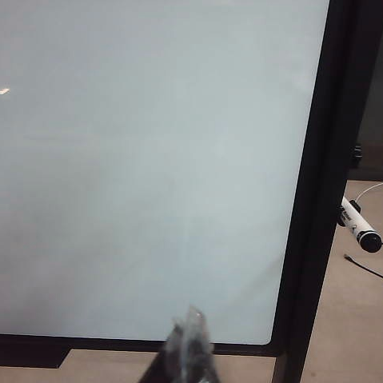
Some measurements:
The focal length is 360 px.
L/R offset from the fingertips to the pen at (x=359, y=227) (meters; positive means right): +0.111
the pen at (x=359, y=227) forward distance from tips along the gripper's axis (meters): 0.160
